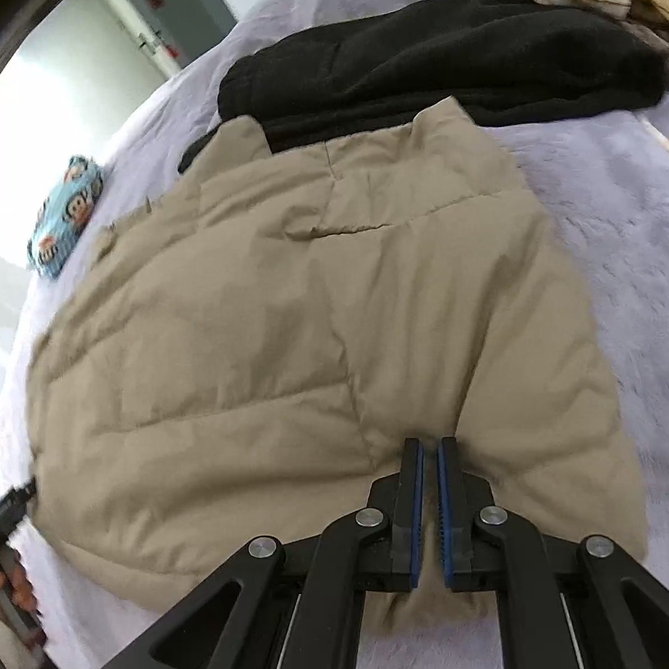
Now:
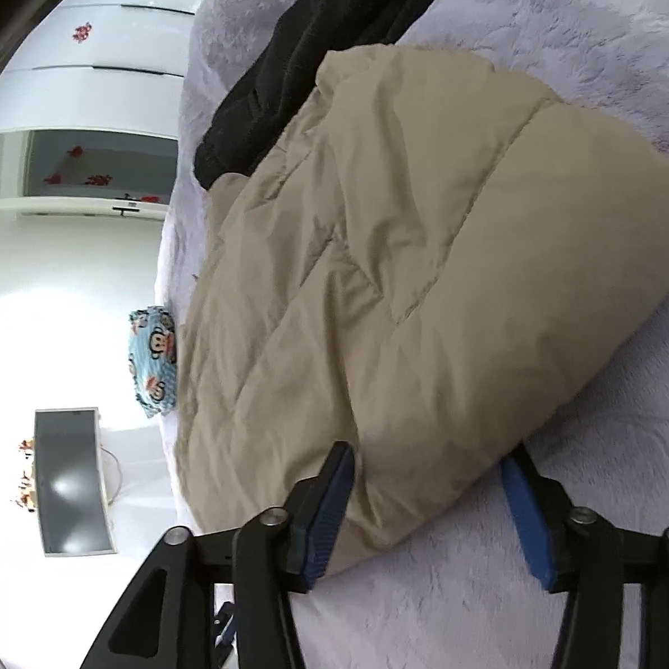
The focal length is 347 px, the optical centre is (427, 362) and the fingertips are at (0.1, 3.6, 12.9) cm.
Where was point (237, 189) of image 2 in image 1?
[249, 149]
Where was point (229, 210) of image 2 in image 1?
[228, 170]
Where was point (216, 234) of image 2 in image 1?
[199, 183]
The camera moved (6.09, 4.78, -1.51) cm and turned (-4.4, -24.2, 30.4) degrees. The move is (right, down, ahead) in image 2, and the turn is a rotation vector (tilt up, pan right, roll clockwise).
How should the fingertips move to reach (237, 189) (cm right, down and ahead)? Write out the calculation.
In image 1: (249, 149)
Lens distortion: significant, but it mostly cancels in the depth
With the camera's turn undone = (249, 149) rotated by (4.4, 24.2, -30.4) degrees = (324, 221)
Disparity in x = 324 − 237 = 87 px
Pixels from centre = 324 − 427 = -103 px
Depth = (focal length × move right − pixels from centre × move ahead) ÷ disparity = (347 × 6.09 − (-103) × (-1.51)) ÷ 87 = (2113.23 − 155.53) ÷ 87 = 1957.7 ÷ 87 = 22.5 cm
Right of the camera ≈ -15.4 cm
Down from the camera ≈ -14.0 cm
From the fingertips = (right, down, depth) − fingertips = (-15.4, -14.0, 22.5) − (0.1, 3.6, 12.9) = (-15.5, -17.6, 9.6) cm
Would closing now pinch that exact spot? no
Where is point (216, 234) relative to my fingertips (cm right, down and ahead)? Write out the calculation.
In image 1: (199, 183)
Lens distortion: too large to triangulate
Depth by eye ≈ 23.0 cm
Right of the camera ≈ -17.1 cm
Down from the camera ≈ -10.4 cm
From the fingertips = (right, down, depth) − fingertips = (-17.1, -10.4, 23.0) − (0.1, 3.6, 12.9) = (-17.2, -14.0, 10.1) cm
Would closing now pinch that exact spot? no
